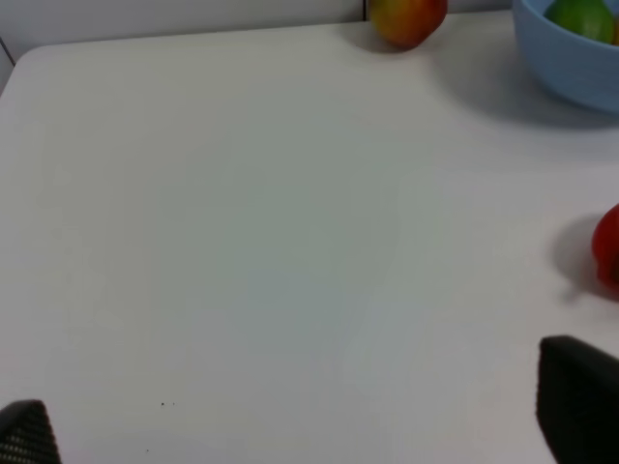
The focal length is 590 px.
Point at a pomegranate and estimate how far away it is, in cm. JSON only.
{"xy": [408, 18], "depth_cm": 55.1}
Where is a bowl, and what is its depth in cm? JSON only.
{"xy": [572, 53], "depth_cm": 45.5}
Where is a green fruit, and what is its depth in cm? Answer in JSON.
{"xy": [583, 16], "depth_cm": 49.0}
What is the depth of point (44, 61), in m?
0.61
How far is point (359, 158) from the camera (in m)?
0.49
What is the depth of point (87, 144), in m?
0.52
